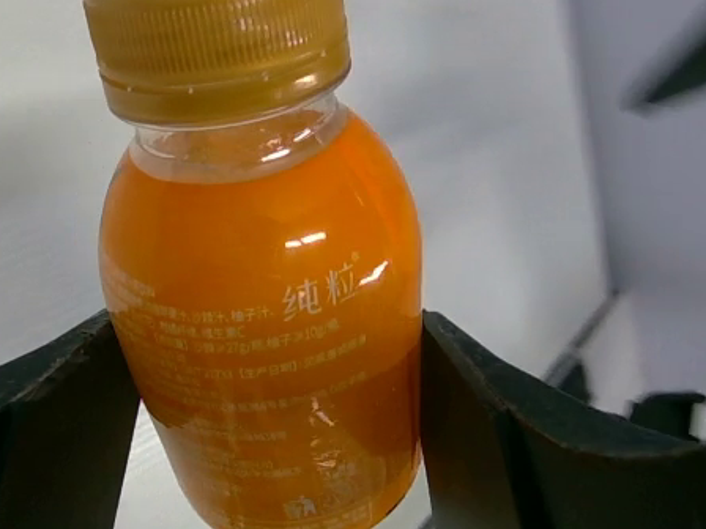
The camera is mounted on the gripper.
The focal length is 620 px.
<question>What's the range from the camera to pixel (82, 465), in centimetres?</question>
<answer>10 centimetres</answer>
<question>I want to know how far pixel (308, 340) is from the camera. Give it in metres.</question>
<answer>0.10 metres</answer>
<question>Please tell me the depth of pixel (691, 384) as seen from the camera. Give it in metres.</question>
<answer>0.86 metres</answer>
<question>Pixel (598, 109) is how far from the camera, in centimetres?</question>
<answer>79 centimetres</answer>
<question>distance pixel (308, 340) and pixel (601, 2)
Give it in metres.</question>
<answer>0.78 metres</answer>
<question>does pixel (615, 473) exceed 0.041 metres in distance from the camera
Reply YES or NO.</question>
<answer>YES</answer>
